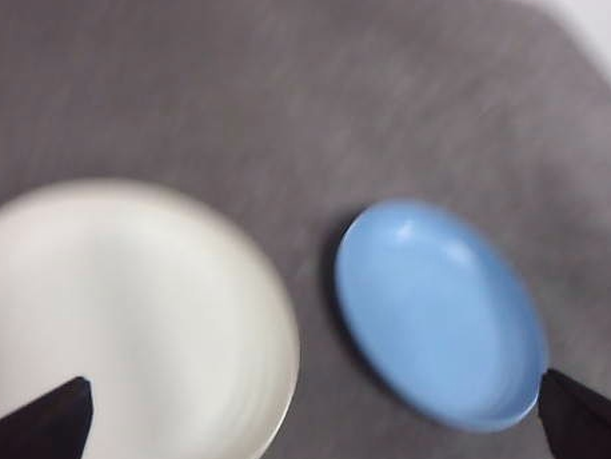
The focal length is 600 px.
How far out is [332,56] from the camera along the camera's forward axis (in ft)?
2.205

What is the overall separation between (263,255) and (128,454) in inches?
6.92

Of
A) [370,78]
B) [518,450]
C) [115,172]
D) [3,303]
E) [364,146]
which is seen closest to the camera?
[3,303]

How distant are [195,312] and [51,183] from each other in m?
0.130

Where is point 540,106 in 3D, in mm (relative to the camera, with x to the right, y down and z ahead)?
(334, -175, 860)

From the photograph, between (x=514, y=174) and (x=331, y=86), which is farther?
(x=514, y=174)

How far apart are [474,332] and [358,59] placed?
0.346 metres

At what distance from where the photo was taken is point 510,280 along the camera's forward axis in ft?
1.786

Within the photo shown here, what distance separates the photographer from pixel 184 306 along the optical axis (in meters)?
0.403

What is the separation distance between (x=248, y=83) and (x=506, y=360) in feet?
1.115

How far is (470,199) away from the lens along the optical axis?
2.099ft

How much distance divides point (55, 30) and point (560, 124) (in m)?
0.667

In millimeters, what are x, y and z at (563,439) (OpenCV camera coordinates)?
(47, 38, 108)

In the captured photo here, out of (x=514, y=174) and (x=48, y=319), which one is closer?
(x=48, y=319)

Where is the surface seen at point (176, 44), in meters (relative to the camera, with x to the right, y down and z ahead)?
(-0.116, -0.166, 0.554)

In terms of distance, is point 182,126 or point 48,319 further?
point 182,126

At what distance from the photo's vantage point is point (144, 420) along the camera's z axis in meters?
0.347

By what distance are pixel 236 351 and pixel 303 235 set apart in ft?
0.421

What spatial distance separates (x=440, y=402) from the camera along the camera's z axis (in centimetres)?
44.2

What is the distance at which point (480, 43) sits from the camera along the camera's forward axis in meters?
0.890

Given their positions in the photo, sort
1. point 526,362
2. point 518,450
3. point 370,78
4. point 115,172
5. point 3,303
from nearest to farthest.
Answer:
point 3,303, point 115,172, point 518,450, point 526,362, point 370,78

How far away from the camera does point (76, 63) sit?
0.483 metres

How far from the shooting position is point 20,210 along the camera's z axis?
0.358 metres
